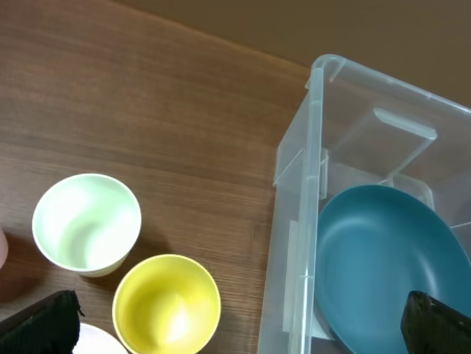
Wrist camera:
Checking the yellow cup against the large blue bowl near <391, 253>, the one nearer my gripper is the yellow cup.
In this image, the container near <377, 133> sits on the gripper's right.
